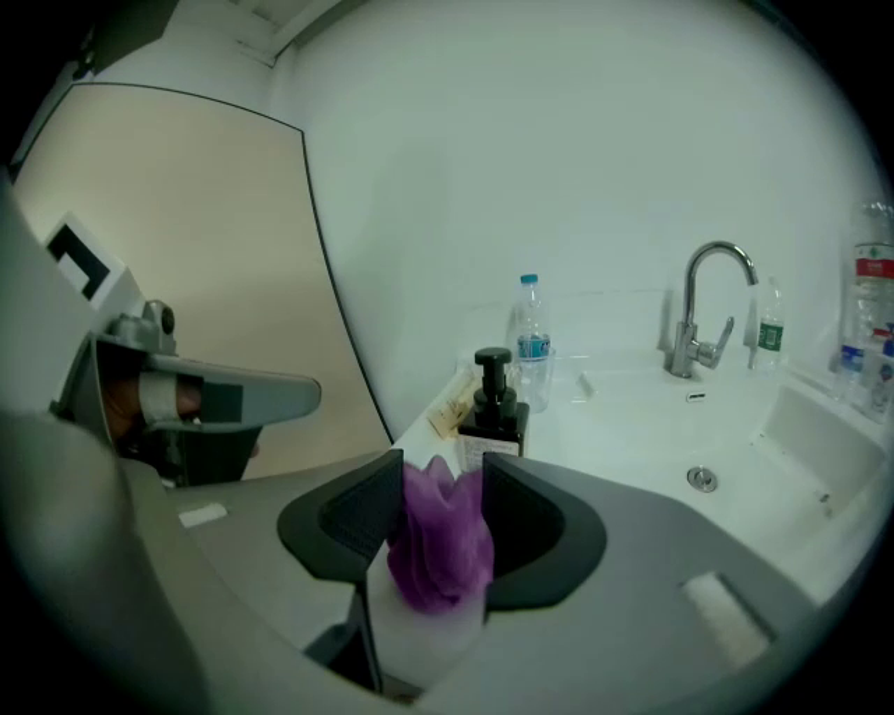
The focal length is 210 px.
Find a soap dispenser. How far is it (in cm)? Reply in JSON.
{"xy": [495, 425], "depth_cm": 20.3}
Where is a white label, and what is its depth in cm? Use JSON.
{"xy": [472, 446], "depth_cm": 20.9}
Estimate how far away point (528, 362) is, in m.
0.38
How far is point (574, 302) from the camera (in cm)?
40.7
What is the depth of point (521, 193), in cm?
38.0
